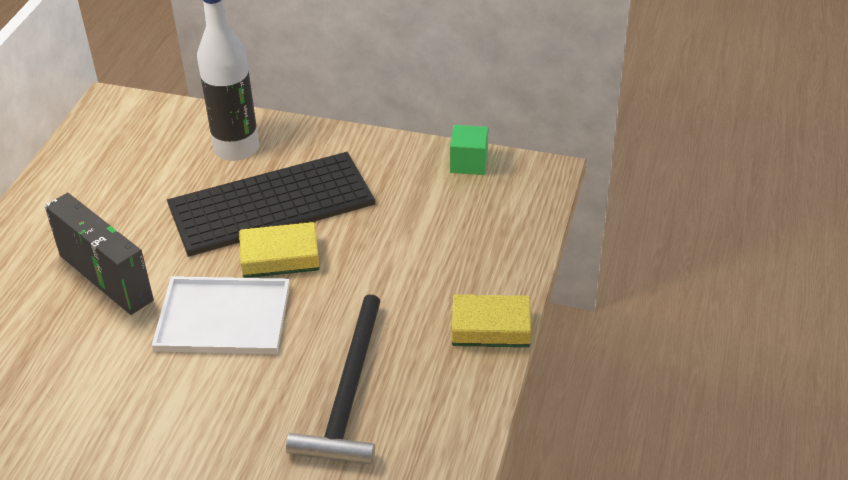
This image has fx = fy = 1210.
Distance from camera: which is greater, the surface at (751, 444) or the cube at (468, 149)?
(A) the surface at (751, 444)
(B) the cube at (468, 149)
A

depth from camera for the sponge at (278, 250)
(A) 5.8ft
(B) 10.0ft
A

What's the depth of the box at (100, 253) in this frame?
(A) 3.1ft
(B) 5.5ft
B

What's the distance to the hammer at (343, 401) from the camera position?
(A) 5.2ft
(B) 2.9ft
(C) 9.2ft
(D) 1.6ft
A

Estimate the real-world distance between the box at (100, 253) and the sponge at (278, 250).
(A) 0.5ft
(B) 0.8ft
B

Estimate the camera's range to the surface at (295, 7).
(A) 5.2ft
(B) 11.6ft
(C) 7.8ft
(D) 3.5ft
C

